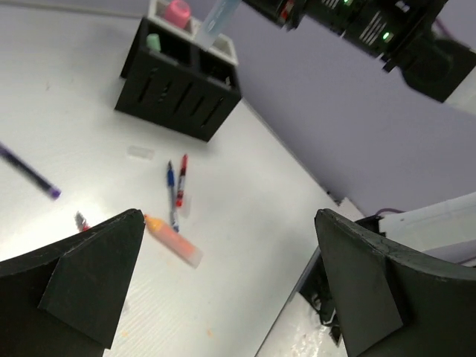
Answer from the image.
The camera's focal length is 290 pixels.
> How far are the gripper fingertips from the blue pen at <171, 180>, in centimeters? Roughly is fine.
34
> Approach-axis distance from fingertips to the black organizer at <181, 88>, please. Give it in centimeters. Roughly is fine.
35
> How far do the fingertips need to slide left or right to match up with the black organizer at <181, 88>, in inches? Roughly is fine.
left: 4
